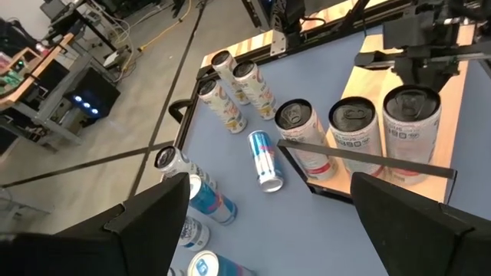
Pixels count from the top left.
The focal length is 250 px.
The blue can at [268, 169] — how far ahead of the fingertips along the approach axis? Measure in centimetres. about 34.8 cm
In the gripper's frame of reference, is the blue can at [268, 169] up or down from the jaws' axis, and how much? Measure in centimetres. 16.6 cm down
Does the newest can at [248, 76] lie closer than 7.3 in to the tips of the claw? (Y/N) N
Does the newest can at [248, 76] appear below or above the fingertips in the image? above
